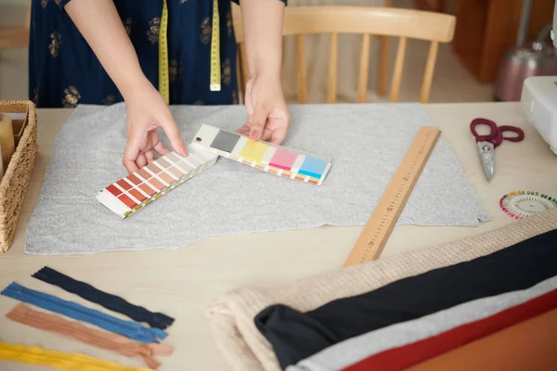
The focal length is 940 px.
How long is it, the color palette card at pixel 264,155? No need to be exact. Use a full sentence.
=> Measured end to end, the color palette card at pixel 264,155 is approximately 0.2 m.
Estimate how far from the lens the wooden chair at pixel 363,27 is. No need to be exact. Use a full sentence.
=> From the lens, the wooden chair at pixel 363,27 is about 1.8 m away.
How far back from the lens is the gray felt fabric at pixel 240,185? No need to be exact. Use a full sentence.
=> The estimated depth of the gray felt fabric at pixel 240,185 from the camera is 1.5 m.
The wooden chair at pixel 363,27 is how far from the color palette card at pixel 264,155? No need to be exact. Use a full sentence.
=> Going straight from the color palette card at pixel 264,155 to the wooden chair at pixel 363,27 covers 0.4 m.
